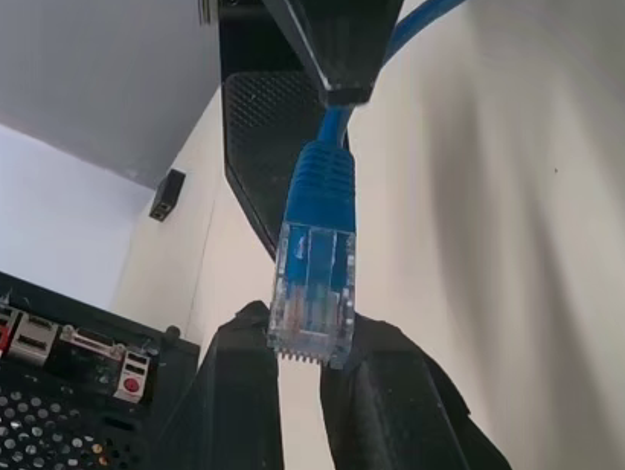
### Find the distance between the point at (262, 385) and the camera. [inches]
2.8 inches

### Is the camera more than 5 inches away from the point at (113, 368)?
yes

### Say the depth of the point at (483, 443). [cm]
6.9 centimetres

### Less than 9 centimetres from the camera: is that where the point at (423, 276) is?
no

